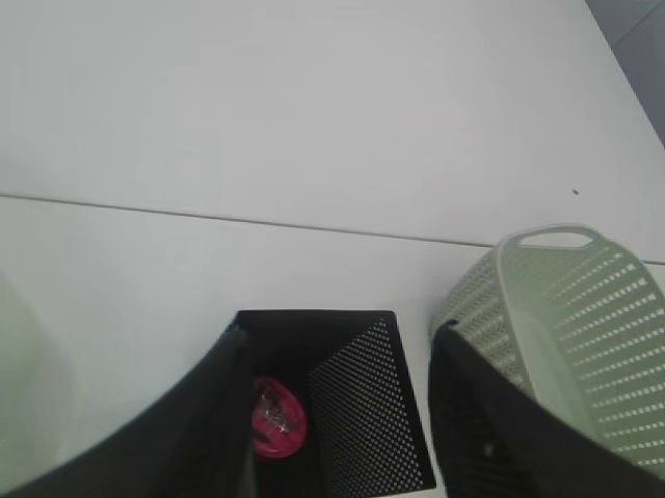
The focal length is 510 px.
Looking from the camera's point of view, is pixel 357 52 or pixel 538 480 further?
pixel 357 52

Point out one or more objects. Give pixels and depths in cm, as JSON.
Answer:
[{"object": "pink pencil sharpener", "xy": [278, 418], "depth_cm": 26.8}]

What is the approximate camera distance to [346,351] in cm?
24.3

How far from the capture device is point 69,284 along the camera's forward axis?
0.270 metres

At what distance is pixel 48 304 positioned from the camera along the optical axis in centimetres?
26.1

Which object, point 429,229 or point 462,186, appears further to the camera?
point 462,186

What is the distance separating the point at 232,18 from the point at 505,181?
0.288 m

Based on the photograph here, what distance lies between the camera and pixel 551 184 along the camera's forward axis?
0.525 metres

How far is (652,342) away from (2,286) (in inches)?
15.77

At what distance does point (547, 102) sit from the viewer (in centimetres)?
60.6

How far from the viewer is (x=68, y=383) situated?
0.815 ft

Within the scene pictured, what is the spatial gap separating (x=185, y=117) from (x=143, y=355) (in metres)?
0.167

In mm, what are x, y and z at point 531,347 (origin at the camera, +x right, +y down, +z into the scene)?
(154, 90, 400)

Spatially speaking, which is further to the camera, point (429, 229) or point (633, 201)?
point (633, 201)

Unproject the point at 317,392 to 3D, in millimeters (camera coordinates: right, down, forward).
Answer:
(-8, 87, 276)

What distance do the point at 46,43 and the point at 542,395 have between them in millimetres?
421

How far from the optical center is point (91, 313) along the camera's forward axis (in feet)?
0.880

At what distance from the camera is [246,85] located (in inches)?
15.64
